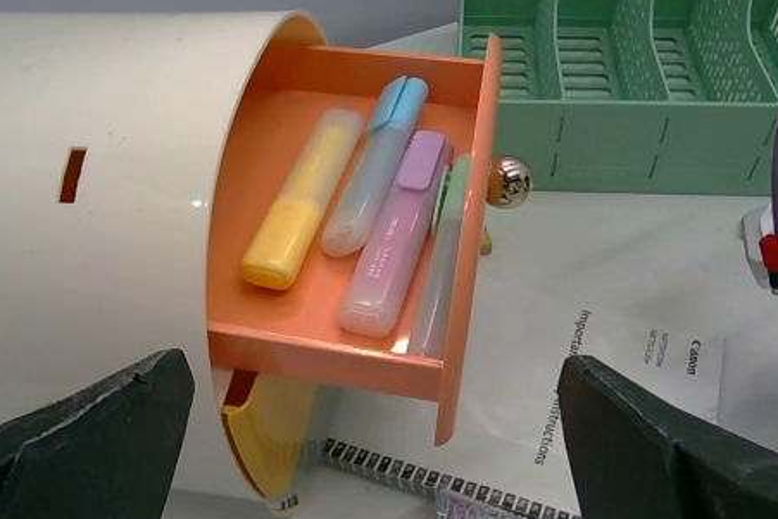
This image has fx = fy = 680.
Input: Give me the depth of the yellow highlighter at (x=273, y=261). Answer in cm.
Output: 27.4 centimetres, roughly.
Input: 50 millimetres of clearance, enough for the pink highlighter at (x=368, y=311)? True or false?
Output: True
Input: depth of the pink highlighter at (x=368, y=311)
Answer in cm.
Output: The depth is 26.4 centimetres.
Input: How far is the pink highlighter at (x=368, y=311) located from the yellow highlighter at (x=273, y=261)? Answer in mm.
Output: My estimate is 45 millimetres.
